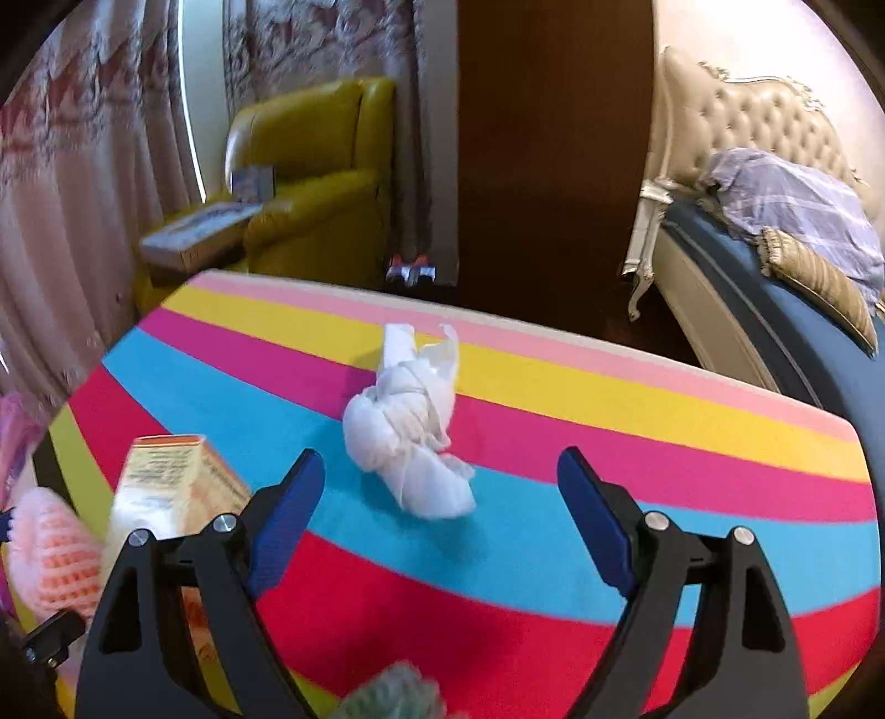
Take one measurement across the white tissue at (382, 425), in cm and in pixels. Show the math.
Real span ≈ 4.6 cm
Opposite edges: (342, 430), (451, 417)
Span in pixels = √((451 - 342)² + (430 - 417)²) = 110 px
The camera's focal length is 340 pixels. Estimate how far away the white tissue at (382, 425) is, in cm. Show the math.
Distance = focal length × real span / span in pixels = 340 × 4.6 / 110 = 14.2 cm
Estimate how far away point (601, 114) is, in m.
0.315
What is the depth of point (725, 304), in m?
0.820
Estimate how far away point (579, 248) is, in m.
0.454
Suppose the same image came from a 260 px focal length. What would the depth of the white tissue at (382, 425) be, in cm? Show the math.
Distance = focal length × real span / span in pixels = 260 × 4.6 / 110 = 10.9 cm
